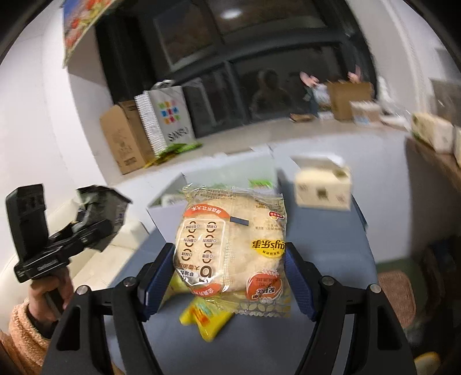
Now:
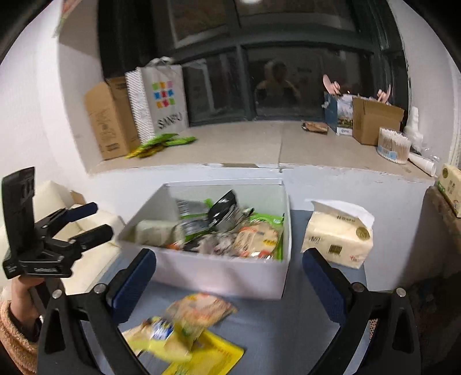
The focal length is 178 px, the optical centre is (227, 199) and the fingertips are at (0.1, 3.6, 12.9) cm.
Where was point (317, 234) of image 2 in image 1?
[303, 182]
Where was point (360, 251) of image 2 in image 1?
[342, 189]
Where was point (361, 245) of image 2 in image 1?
[340, 184]
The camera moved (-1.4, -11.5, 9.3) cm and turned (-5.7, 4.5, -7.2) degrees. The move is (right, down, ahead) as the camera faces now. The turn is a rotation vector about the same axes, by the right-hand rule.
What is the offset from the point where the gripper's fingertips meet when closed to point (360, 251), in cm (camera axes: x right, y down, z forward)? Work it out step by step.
In image 1: (342, 189)
Lens distortion: too large to triangulate
Estimated depth ≈ 23.7 cm
Right of the camera ≈ 23.5 cm
Down from the camera ≈ 9.2 cm
Offset = (right, down, depth) - fingertips = (23.5, 9.2, 23.7) - (0.1, 3.6, 12.9) = (23.4, 5.6, 10.8) cm
Between the fingers? no
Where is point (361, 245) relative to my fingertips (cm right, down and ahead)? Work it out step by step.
In image 1: (340, 184)
Lens distortion: too large to triangulate
Estimated depth ≈ 23.2 cm
Right of the camera ≈ 22.9 cm
Down from the camera ≈ 8.0 cm
Offset = (right, down, depth) - fingertips = (22.9, 8.0, 23.2) - (0.1, 3.6, 12.9) = (22.8, 4.4, 10.3) cm
Between the fingers? no
